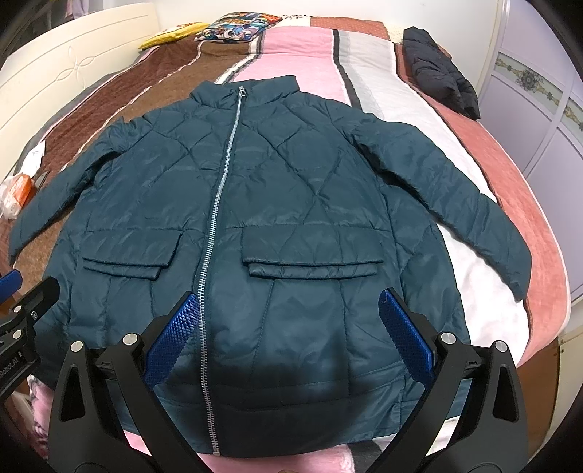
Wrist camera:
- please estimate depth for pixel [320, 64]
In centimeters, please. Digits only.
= 71.2
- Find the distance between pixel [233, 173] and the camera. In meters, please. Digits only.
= 0.288
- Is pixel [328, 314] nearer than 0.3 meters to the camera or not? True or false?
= true
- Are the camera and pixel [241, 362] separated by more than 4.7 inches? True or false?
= true
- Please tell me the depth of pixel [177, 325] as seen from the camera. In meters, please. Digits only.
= 0.085
